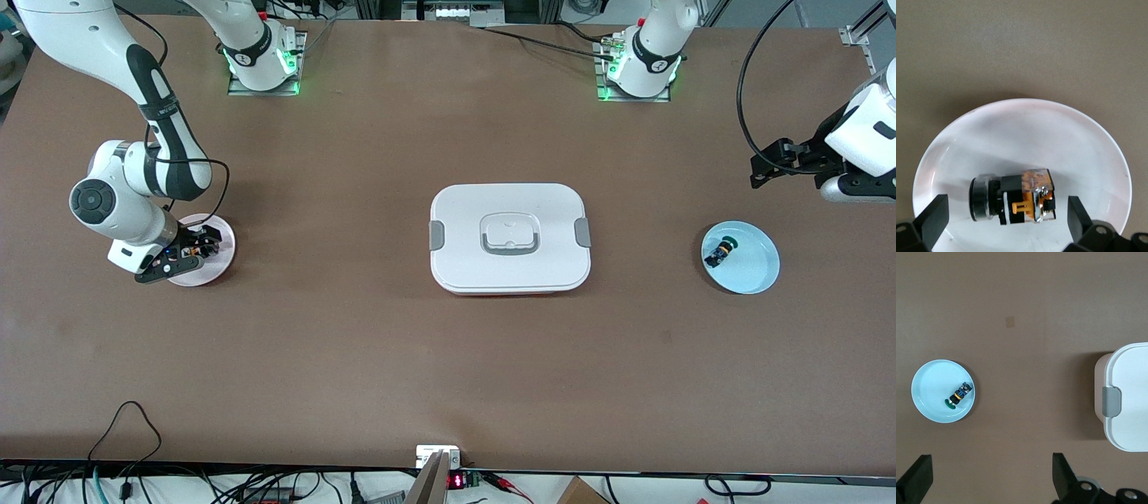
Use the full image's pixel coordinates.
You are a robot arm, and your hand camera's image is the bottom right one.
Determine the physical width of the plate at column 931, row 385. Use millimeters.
186 mm
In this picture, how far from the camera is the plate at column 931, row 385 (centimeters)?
59.3 cm
